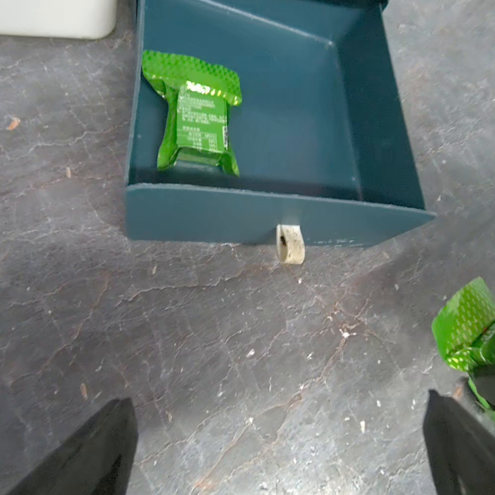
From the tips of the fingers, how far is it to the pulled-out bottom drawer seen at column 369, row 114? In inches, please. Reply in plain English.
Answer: Straight-line range from the fingertips to the pulled-out bottom drawer seen at column 369, row 114: 9.9 inches.
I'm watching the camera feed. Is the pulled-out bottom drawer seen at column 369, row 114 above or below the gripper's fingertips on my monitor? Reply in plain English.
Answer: In the image, the pulled-out bottom drawer seen at column 369, row 114 is above the gripper's fingertips.
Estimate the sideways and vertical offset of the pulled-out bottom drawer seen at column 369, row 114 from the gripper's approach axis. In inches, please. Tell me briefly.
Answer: Move the gripper 3.2 inches right and 1.8 inches up.
